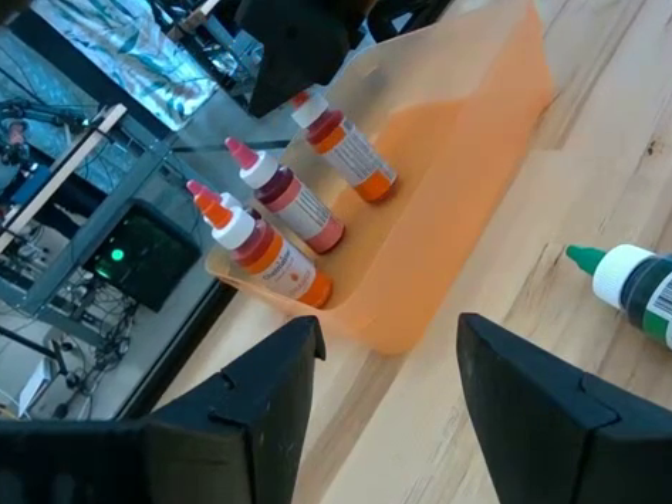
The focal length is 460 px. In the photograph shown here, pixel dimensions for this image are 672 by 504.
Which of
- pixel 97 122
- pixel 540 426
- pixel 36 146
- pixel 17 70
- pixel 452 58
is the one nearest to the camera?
pixel 540 426

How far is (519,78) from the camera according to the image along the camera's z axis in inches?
11.35

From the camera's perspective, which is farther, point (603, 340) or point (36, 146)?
point (36, 146)

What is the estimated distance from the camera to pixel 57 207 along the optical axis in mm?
2543

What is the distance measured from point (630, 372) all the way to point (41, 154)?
328.4 centimetres

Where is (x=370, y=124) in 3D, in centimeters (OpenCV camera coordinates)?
(3.4, -12.5, 45.1)

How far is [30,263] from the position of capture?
2584 millimetres

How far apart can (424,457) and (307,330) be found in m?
0.163

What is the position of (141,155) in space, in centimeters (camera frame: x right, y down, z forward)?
(-115.3, -57.2, 275.2)

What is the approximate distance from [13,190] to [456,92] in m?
2.859

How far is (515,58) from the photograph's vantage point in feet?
0.921

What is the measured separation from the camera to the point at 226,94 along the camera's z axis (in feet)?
12.714

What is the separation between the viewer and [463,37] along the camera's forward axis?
34.1 centimetres

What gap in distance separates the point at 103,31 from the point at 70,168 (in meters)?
2.270

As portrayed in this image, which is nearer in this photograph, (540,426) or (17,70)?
(540,426)

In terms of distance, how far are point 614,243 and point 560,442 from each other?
202 millimetres

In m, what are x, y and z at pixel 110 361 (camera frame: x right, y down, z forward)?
(-1.294, 0.628, 2.646)

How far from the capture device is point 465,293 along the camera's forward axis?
270 mm

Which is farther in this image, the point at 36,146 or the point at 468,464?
the point at 36,146

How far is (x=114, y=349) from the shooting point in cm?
265.4

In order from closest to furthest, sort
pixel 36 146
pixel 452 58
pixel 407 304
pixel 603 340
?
pixel 603 340
pixel 407 304
pixel 452 58
pixel 36 146

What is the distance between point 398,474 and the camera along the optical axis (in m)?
0.227

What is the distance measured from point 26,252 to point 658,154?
299.7 centimetres
